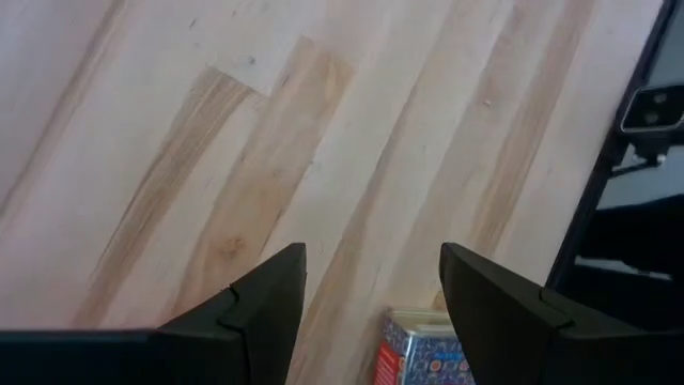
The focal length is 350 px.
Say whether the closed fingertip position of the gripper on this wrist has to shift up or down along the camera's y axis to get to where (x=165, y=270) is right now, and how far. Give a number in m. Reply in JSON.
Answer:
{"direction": "down", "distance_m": 0.027}

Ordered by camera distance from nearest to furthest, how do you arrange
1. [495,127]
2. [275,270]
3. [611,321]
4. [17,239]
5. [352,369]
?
1. [611,321]
2. [275,270]
3. [17,239]
4. [352,369]
5. [495,127]

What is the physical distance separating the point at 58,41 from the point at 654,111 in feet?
1.393

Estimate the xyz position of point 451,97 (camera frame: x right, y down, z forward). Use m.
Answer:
(0.081, -0.075, 0.264)

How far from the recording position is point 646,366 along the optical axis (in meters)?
0.043

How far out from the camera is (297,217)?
0.235 metres

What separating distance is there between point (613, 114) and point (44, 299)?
0.454m

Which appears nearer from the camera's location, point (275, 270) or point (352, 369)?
point (275, 270)

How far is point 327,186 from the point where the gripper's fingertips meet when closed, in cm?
13.5

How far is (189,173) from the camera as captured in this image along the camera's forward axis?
0.215 m

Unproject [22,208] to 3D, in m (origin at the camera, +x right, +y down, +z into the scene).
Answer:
(-0.180, 0.007, 0.191)

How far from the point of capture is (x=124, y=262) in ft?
0.678

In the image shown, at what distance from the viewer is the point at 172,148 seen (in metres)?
0.211

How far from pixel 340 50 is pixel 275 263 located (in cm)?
19.1

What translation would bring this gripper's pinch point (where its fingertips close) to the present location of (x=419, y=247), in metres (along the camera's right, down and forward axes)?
(0.046, 0.020, 0.153)

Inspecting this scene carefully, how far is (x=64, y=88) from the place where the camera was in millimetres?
194

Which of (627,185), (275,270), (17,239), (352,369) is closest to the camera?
(275,270)

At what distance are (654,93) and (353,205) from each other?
27.3cm

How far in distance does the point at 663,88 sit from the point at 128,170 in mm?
406

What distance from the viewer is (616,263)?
320 millimetres

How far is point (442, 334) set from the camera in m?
0.222

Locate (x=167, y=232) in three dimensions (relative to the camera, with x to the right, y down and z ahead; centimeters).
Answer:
(-11.0, 2.3, 21.3)

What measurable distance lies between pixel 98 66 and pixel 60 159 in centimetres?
5.8

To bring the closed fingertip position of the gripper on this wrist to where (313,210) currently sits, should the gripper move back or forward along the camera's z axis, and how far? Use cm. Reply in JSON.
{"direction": "forward", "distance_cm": 12.9}

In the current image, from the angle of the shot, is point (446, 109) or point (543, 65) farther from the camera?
point (543, 65)

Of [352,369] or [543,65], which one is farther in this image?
[543,65]

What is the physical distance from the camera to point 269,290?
0.072 meters
